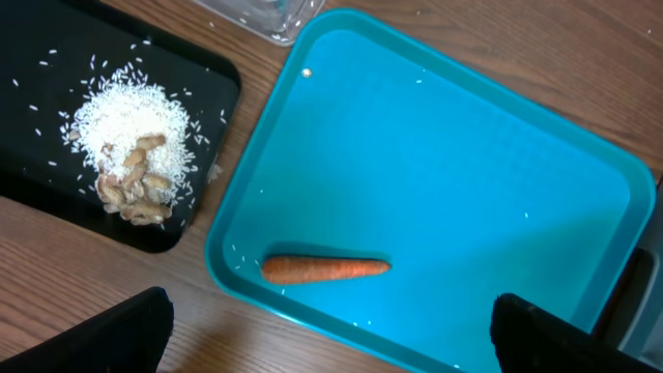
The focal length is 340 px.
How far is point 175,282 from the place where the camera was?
1.119 feet

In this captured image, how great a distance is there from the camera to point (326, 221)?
34.5cm

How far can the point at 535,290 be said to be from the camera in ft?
1.207

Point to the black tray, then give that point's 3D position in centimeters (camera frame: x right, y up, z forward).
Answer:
(42,72), at (-27.3, 10.9, 31.4)

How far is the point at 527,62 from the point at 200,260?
39.6 cm

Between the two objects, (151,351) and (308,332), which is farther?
(308,332)

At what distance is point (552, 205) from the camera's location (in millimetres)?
362

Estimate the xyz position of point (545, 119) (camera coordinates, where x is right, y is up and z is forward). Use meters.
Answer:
(0.219, 0.070, 0.344)

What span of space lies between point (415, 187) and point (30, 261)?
1.287 ft

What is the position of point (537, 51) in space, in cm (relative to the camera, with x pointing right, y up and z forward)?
(21.5, 14.3, 35.0)

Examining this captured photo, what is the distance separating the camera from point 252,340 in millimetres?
352

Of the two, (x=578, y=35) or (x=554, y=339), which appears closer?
(x=554, y=339)

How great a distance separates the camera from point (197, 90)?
0.325m

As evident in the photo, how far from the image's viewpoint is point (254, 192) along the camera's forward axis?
338mm

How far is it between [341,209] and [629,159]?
306 millimetres

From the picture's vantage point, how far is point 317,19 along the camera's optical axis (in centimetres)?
31.7

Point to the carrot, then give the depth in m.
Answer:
(323, 268), 0.331 m

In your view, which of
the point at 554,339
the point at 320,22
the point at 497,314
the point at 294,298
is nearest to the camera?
the point at 554,339

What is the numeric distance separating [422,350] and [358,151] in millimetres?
226
